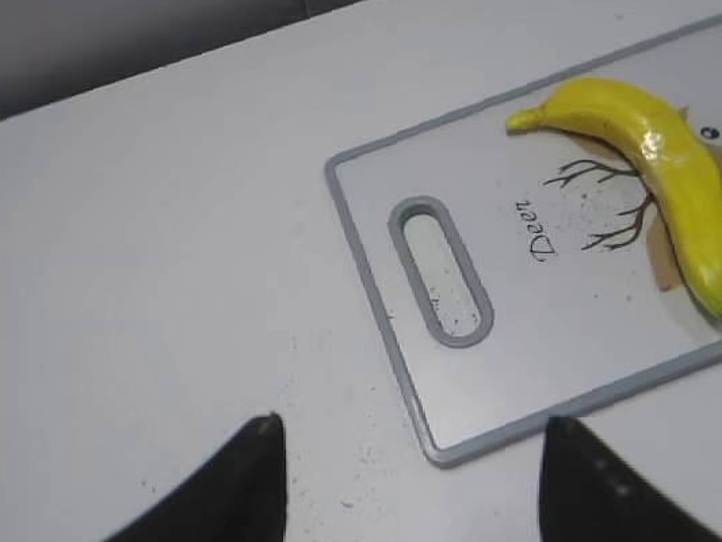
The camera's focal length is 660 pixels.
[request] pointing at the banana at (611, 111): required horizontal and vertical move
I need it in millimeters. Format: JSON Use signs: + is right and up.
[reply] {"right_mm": 125, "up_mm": 31}
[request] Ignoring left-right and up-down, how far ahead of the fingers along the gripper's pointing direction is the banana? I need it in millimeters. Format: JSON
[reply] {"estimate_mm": 320}
